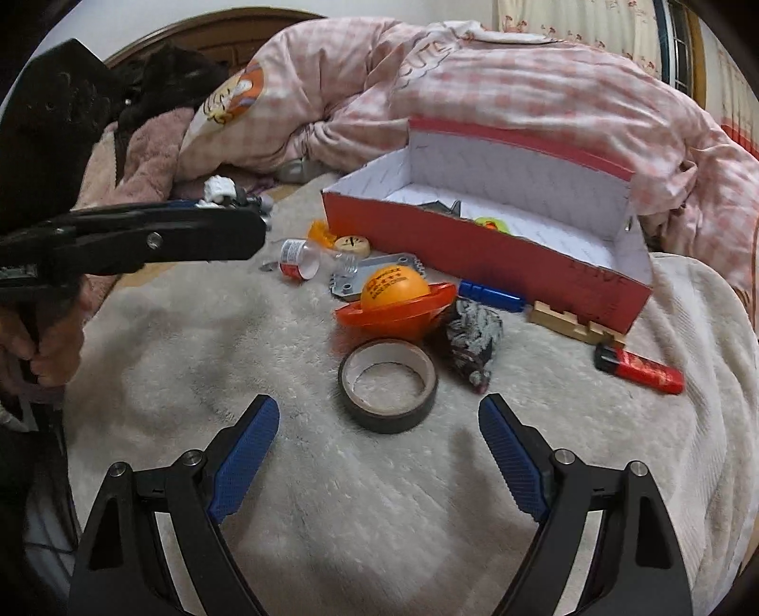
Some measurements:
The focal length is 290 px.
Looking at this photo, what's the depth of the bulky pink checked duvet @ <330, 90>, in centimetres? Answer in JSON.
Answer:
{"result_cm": 38.3}
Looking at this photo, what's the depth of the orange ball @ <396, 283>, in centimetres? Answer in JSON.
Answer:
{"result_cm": 14.8}
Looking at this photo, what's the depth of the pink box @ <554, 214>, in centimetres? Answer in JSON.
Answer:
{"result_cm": 27.7}
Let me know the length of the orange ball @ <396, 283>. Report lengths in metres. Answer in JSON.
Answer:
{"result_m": 0.033}
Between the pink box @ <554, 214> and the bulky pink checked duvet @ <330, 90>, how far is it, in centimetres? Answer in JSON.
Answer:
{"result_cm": 40.8}
